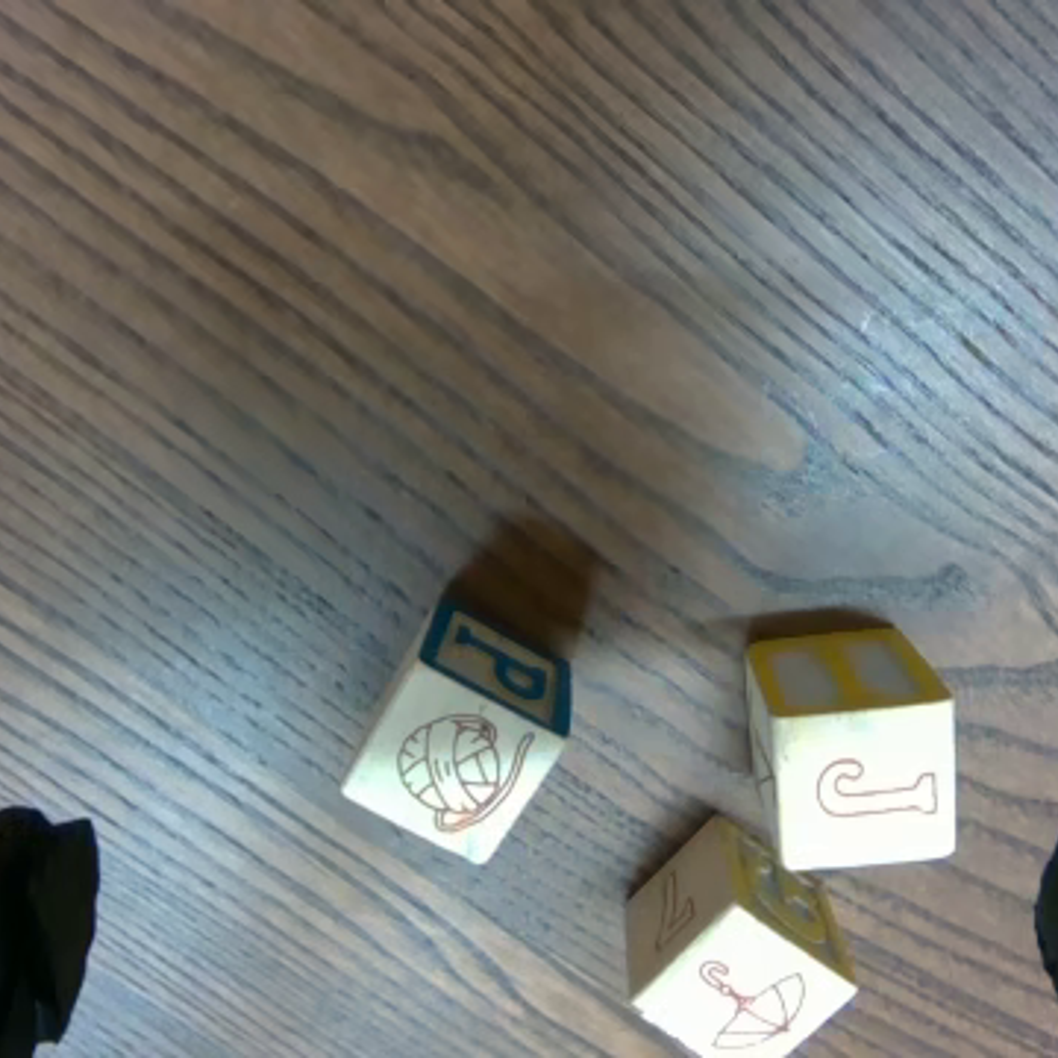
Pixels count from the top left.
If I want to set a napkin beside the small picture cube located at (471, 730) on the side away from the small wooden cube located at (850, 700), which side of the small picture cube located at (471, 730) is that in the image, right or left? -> Left
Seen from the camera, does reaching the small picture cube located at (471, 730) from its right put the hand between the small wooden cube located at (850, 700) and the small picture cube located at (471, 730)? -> Yes
